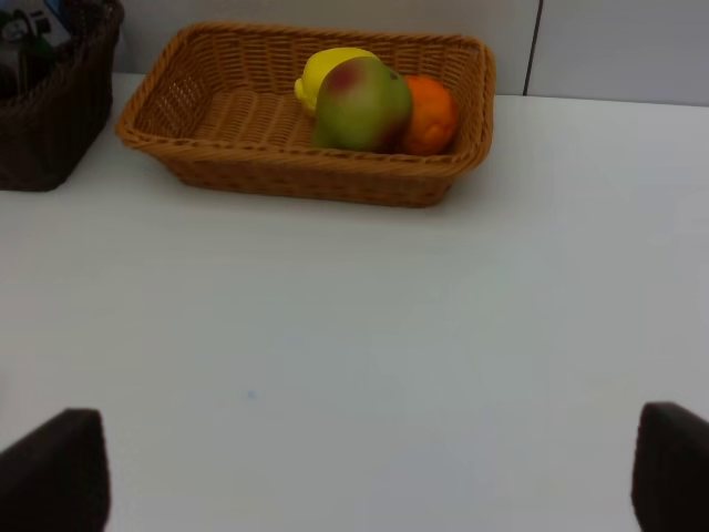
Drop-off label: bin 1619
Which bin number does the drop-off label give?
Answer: Bin 1619
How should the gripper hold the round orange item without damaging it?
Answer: Gently, around its sides
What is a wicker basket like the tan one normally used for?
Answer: It is used for holding and carrying things.
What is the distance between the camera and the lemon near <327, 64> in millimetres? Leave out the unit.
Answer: 599
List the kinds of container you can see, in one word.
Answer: Baskets
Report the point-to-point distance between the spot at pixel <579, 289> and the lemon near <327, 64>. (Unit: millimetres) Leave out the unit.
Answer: 290
